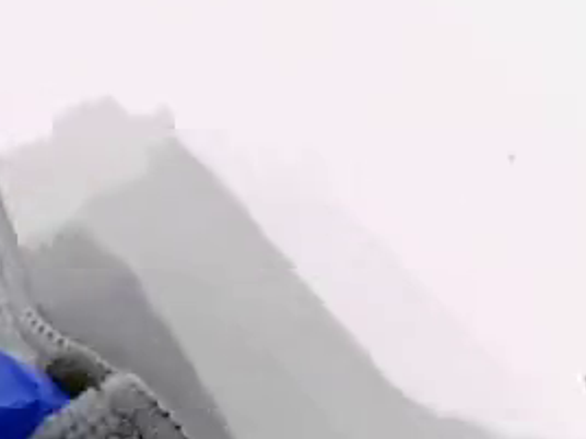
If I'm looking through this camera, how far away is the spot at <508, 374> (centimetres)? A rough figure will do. 19
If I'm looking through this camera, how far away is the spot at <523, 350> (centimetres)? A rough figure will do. 19
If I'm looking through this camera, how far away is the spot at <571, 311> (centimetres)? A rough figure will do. 18
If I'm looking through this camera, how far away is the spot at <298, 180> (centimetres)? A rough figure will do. 20
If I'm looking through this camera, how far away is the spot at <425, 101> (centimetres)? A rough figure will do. 19
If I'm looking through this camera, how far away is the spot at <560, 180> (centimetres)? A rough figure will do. 18
